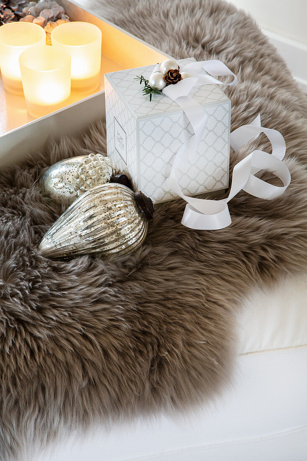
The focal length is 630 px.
What is the distance between the camera and the white patterned gift box at (x=164, y=137)? Give it in mm. Reply in plain English.
Answer: From the viewpoint of this photo, the white patterned gift box at (x=164, y=137) is 599 mm away.
How far does the frosted glass candle holder at (x=45, y=78) lie from the point of view of this shot? Give it in mm. Reply in plain English.
Answer: The range from the camera to the frosted glass candle holder at (x=45, y=78) is 717 mm.
Check if the silver mercury glass ornament at (x=100, y=224) is closer to camera than the surface at (x=3, y=183).
Answer: yes
please estimate depth for the brown ornament cap at (x=145, y=204)
Give it in mm. Reply in plain English.
Answer: The camera's distance to the brown ornament cap at (x=145, y=204) comes out to 583 mm.
What's farther from the viewpoint: the surface at (x=261, y=350) or the surface at (x=145, y=7)? Reply in plain English.
Answer: In this photo, of the surface at (x=261, y=350) and the surface at (x=145, y=7), the more distant one is the surface at (x=145, y=7).
Distance of the surface at (x=175, y=154) from the lens? Give it in mm. Reply in plain English.
Answer: The surface at (x=175, y=154) lies at roughly 614 mm from the camera.
